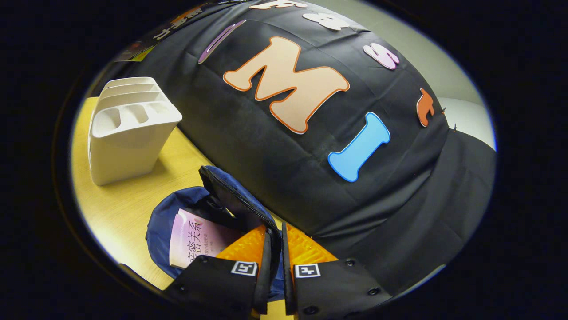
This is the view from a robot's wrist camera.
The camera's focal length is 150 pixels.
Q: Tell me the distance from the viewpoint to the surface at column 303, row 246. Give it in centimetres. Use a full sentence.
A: The distance between the lens and the surface at column 303, row 246 is 9.0 centimetres.
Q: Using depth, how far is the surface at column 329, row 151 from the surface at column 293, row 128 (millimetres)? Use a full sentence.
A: The distance separating the surface at column 329, row 151 and the surface at column 293, row 128 is roughly 152 millimetres.
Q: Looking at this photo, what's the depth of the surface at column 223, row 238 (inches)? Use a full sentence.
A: From the lens, the surface at column 223, row 238 is about 9.2 inches away.
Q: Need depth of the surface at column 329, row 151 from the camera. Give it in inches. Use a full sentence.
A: The surface at column 329, row 151 is at a depth of 18.5 inches.
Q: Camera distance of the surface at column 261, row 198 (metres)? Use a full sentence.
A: From the lens, the surface at column 261, row 198 is about 0.556 metres away.
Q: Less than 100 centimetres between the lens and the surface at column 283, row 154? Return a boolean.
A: true
